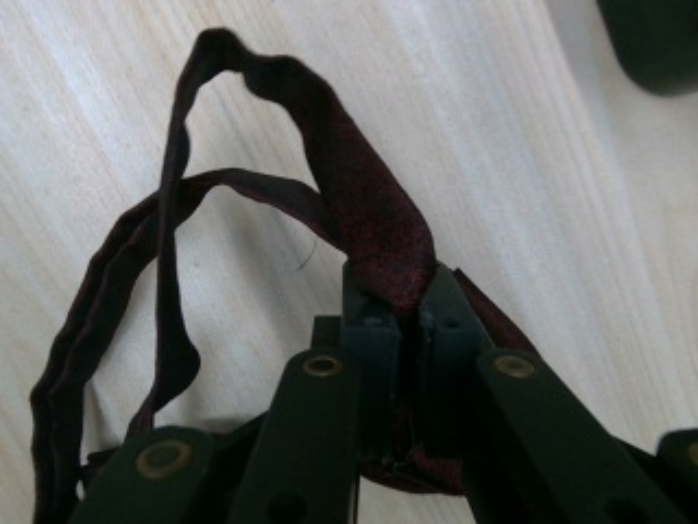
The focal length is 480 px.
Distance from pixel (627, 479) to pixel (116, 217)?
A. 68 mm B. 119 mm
B
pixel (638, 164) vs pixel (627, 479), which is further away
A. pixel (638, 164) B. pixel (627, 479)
A
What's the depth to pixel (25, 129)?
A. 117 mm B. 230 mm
A
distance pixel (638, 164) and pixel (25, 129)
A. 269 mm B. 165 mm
B
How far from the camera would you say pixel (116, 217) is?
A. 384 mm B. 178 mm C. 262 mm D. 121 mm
D
